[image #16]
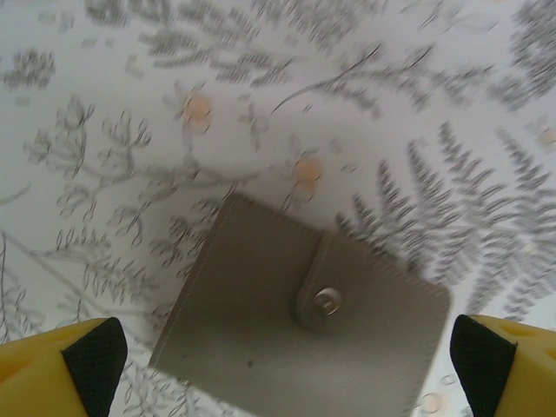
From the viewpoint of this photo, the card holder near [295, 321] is 13.1 cm away.
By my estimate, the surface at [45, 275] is 14.3 cm from the camera.
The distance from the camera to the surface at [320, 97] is 16.0 cm.
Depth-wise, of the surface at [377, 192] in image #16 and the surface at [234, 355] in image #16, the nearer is the surface at [234, 355] in image #16.
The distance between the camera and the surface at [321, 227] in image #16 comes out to 15.6 cm.
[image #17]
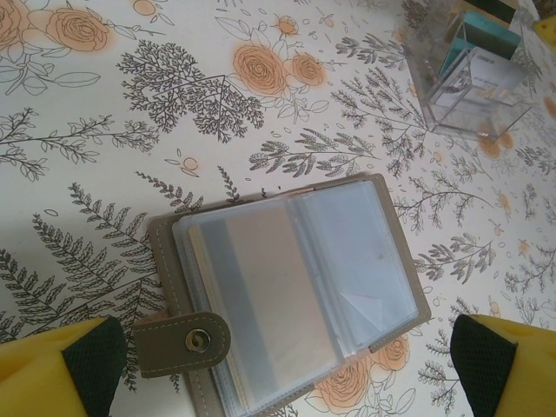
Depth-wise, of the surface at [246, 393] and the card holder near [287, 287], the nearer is the surface at [246, 393].
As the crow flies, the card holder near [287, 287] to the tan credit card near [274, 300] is 1.0 cm.
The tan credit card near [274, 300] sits 16.8 cm from the camera.
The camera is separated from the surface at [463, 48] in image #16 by 16.9 cm.
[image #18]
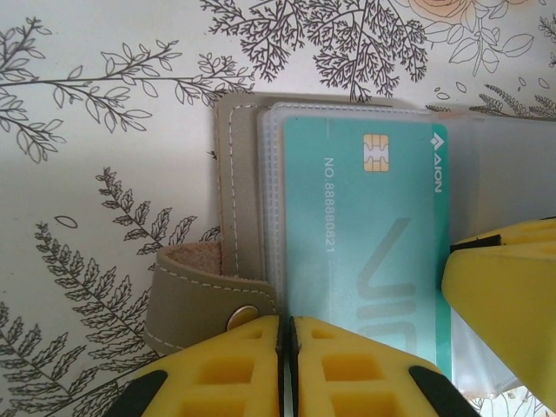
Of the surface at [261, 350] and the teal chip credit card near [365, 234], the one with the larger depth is the teal chip credit card near [365, 234].
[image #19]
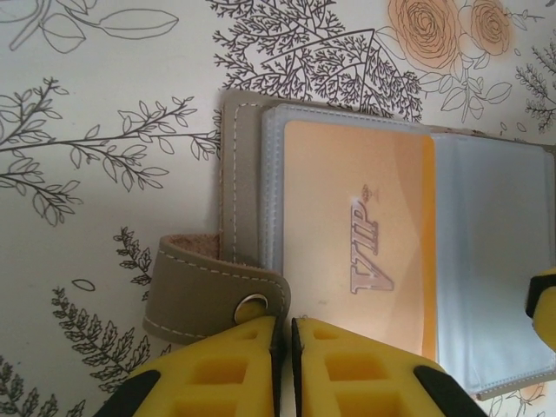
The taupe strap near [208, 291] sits 8.1 cm from the camera.
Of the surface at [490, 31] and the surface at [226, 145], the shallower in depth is the surface at [226, 145].
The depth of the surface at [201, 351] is 7.1 cm.
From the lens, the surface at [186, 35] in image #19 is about 9.6 cm away.
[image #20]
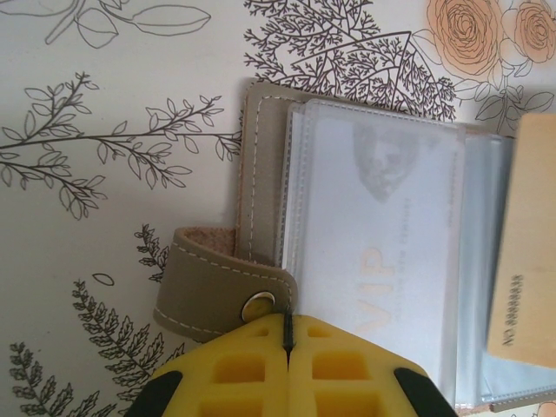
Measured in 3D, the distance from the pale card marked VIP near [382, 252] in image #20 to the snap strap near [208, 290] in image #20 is 5.3 cm.
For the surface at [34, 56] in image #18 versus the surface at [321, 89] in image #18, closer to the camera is the surface at [34, 56] in image #18.
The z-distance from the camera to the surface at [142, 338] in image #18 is 8.8 cm.
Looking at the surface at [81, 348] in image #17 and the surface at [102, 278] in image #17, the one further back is the surface at [102, 278] in image #17.
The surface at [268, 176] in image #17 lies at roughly 20.4 cm from the camera.
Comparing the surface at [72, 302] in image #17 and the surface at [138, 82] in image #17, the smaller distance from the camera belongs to the surface at [72, 302] in image #17.
